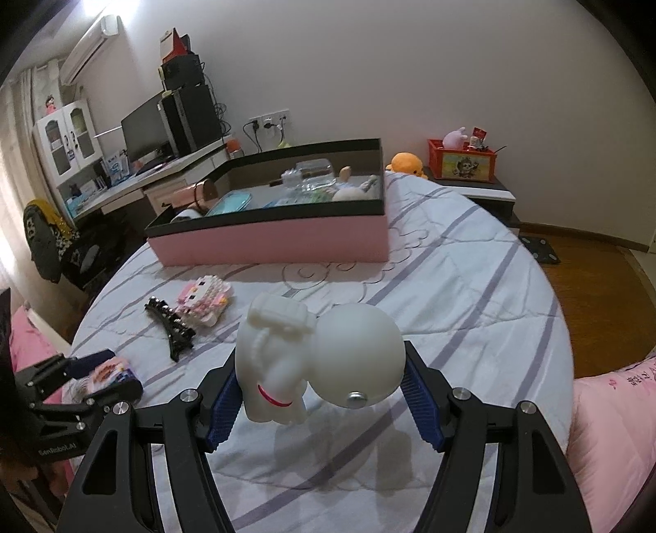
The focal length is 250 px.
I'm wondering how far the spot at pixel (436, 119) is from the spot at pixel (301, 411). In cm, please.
~140.8 cm
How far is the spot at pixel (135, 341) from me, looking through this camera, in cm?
It's about 19.0 cm away.
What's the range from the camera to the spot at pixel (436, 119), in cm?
Close to 101.4 cm.
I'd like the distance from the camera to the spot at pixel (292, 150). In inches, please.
Looks like 14.8 in.
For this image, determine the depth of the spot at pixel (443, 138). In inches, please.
Somewhere near 42.3 in.
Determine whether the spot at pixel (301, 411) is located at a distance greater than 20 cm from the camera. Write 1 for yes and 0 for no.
0
